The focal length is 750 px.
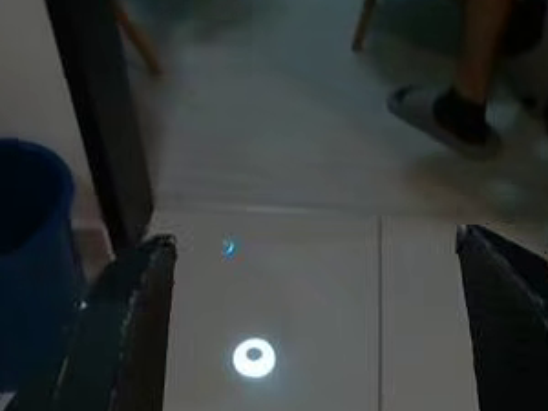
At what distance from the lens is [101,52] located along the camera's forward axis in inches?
41.59

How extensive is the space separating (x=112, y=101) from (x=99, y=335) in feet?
3.497

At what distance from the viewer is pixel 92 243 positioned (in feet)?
3.932

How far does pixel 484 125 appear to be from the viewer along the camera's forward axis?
4.542 ft

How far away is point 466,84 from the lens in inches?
53.69

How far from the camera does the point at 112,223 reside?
1.178 m

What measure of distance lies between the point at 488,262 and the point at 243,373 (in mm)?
1002

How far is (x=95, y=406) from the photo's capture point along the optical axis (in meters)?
0.072

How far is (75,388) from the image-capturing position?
0.074 meters

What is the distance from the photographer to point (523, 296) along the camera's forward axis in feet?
0.288

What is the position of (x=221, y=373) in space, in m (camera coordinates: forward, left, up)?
(1.072, 0.074, -0.238)

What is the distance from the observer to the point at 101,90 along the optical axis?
3.494 feet

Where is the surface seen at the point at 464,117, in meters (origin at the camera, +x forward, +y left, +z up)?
(1.382, -0.352, 0.162)

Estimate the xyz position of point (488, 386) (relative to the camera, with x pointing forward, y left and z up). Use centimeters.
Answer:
(9.6, -2.7, -2.3)
